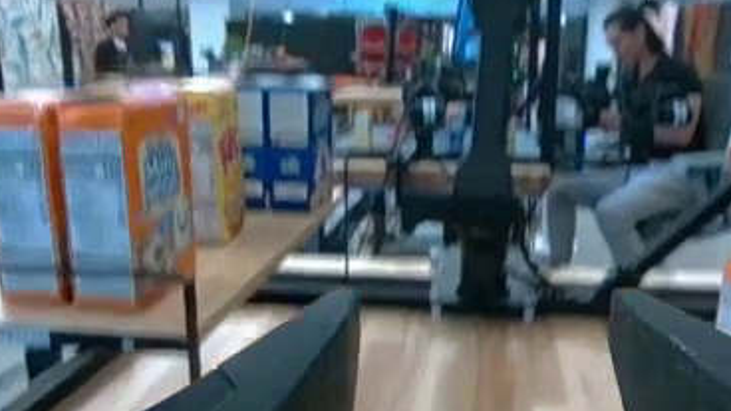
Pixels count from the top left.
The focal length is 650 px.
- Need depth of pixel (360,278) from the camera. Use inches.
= 32.7
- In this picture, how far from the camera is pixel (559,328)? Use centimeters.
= 70.3
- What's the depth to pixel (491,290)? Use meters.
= 0.751
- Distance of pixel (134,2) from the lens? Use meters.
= 4.560
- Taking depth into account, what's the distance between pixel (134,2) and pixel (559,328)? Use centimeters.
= 450.8
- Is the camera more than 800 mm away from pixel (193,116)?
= No.
